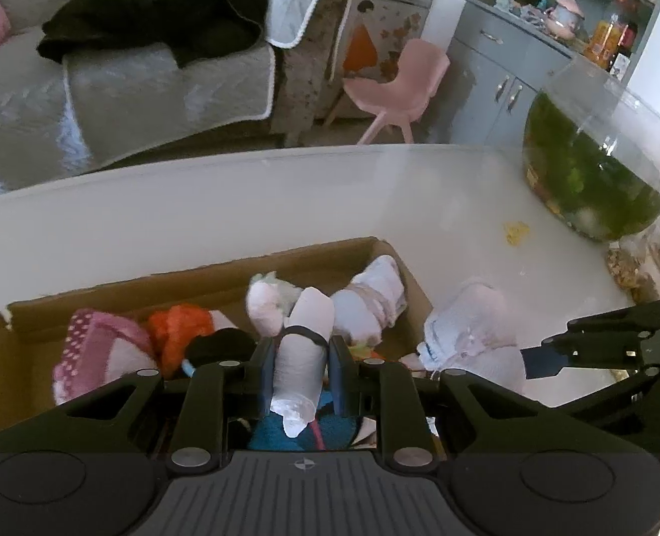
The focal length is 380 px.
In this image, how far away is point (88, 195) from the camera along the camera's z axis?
34.2 cm

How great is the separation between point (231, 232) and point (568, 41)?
1.190 meters

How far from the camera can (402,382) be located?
0.094 m

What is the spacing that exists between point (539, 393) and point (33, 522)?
39.3 cm

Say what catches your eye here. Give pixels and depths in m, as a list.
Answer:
- white sock roll (305, 351): 0.140 m

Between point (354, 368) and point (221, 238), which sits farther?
point (221, 238)

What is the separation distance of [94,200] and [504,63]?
4.152 ft

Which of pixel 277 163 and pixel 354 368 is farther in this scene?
pixel 277 163

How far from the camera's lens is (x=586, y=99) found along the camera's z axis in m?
0.432

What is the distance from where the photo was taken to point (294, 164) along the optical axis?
454 millimetres

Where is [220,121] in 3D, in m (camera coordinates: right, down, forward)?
(-0.315, -0.428, 1.007)

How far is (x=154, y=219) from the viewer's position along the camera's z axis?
1.130 feet

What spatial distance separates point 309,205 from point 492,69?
1.098 meters

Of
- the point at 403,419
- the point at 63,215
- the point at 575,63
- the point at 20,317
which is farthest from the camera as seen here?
the point at 575,63

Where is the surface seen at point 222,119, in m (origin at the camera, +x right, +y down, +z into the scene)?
(-0.307, -0.433, 1.005)

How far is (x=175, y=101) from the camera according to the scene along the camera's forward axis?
2.896 feet

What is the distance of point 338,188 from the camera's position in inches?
17.42

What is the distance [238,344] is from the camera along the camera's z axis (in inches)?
8.41
